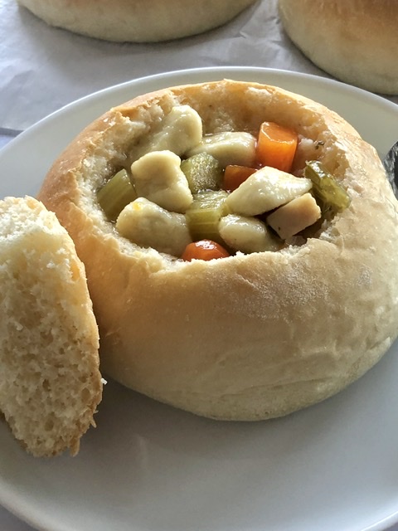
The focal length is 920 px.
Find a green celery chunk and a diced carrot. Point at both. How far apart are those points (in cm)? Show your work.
Green celery chunk: at (326, 188), depth ≈ 33.3 cm
Diced carrot: at (276, 146), depth ≈ 35.2 cm
Difference across the image ≈ 2.4 cm
Depth difference = 35.2 − 33.3 = 1.9 cm
Total distance = √(difference across the image² + depth difference²) = √(2.4² + 1.9²) = 3.1 cm
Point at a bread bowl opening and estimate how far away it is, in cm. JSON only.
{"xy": [215, 175], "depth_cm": 35.4}
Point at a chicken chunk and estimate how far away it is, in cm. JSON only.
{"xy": [294, 216], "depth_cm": 32.7}
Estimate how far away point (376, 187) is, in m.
0.34
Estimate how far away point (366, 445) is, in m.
0.32
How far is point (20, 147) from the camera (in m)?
0.41
